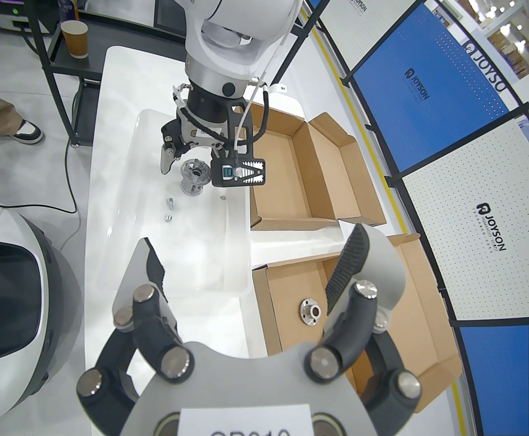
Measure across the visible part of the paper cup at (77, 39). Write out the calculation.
True size ≈ 6.8 cm
Edges: (65, 39), (87, 39)
Size in the image = 87 − 65 = 22 px
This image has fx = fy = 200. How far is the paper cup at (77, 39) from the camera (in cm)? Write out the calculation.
Distance from the camera = focal length × true size / size in the image = 200 × 6.8 / 22 = 61.8 cm
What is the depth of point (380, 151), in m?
2.26
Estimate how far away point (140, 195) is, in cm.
35.7
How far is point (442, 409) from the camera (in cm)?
143.2
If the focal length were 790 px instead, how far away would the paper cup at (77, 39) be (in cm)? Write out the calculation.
Distance from the camera = focal length × true size / size in the image = 790 × 6.8 / 22 = 244.2 cm
